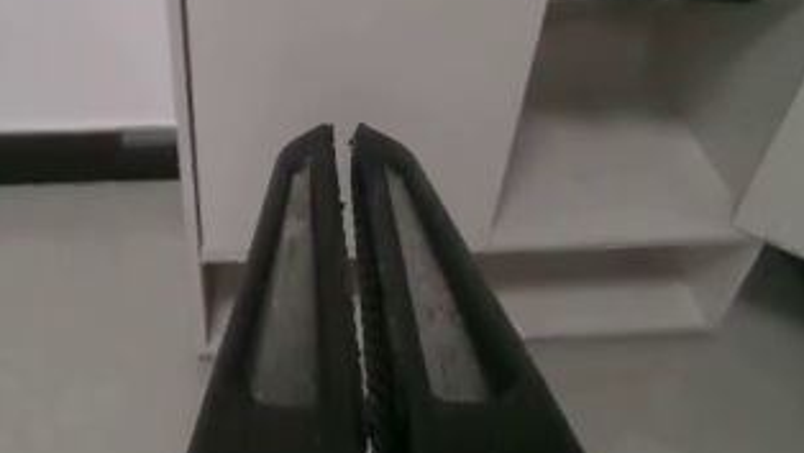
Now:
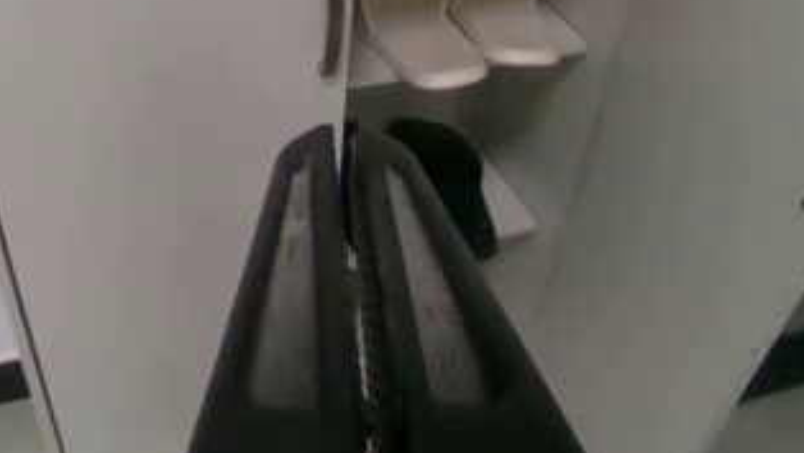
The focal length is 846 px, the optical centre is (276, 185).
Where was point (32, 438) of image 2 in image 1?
[160, 217]
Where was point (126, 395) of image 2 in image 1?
[291, 67]
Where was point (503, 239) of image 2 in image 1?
out of view
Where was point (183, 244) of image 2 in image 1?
out of view
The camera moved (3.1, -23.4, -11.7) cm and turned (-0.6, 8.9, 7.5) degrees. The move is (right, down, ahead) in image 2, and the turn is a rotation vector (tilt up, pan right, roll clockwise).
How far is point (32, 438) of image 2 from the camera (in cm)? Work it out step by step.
Same point in image 1: (160, 217)
Lens distortion: small
With the camera's turn undone = (160, 217) rotated by (0.6, -8.9, -7.5) degrees = (27, 233)
Disparity in y = 233 − 438 = -205 px
Pixels from centre = 233 − 185 = 48 px
Depth = (focal length × move down − pixels from centre × move ahead) / disparity = (846 × (-23.4) − 48 × (-11.7)) / (-205) = (-19796.4 − (-561.6)) / (-205) = -19234.8 / (-205) = 93.8 cm
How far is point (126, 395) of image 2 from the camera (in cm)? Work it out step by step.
Same point in image 1: (291, 67)
Lens distortion: small
With the camera's turn undone = (291, 67) rotated by (0.6, -8.9, -7.5) degrees = (143, 64)
Disparity in y = 64 − 395 = -331 px
Pixels from centre = 64 − 185 = -121 px
Depth = (focal length × move down − pixels from centre × move ahead) / disparity = (846 × (-23.4) − (-121) × (-11.7)) / (-331) = (-19796.4 − 1415.7) / (-331) = -21212.1 / (-331) = 64.1 cm
